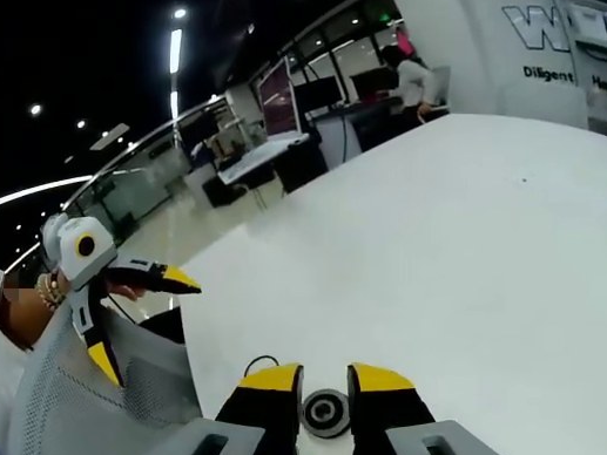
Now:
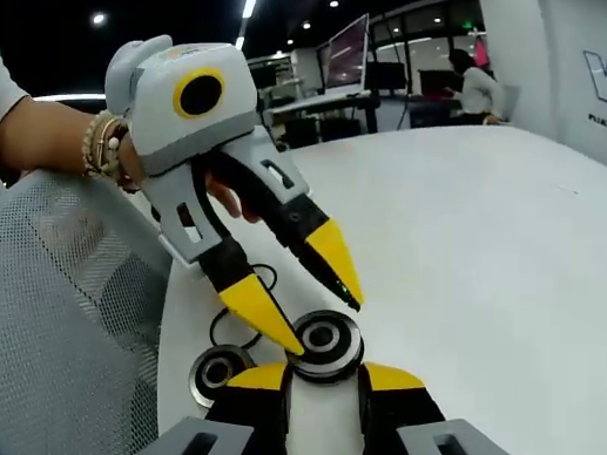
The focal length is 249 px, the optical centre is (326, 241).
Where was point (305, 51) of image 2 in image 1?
[238, 88]
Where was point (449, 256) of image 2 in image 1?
[408, 308]
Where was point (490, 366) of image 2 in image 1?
[451, 395]
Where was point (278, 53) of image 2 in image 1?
[213, 97]
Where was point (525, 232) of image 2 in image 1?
[476, 256]
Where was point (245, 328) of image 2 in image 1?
hidden
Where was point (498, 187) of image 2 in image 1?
[446, 208]
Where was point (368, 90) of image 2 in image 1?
[305, 133]
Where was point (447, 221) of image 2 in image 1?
[403, 270]
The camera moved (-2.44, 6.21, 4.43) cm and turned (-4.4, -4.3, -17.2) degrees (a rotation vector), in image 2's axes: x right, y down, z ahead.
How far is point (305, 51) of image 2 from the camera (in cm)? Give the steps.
In image 1: (238, 88)
Lens distortion: too large to triangulate
Depth by eye ≈ 399.1 cm
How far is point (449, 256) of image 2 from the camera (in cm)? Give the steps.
In image 1: (408, 308)
Lens distortion: too large to triangulate
Depth by eye ≈ 19.2 cm
